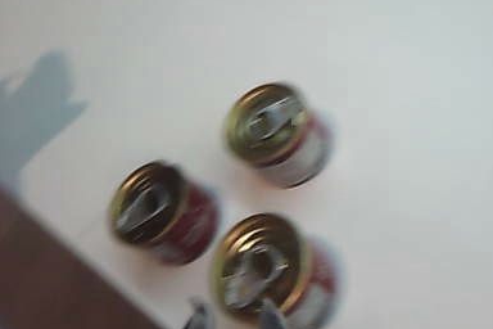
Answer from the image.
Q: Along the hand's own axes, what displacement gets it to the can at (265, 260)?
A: Left: 0.3 in; down: 5.6 in; forward: 5.4 in.
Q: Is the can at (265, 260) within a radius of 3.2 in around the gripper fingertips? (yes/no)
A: No.
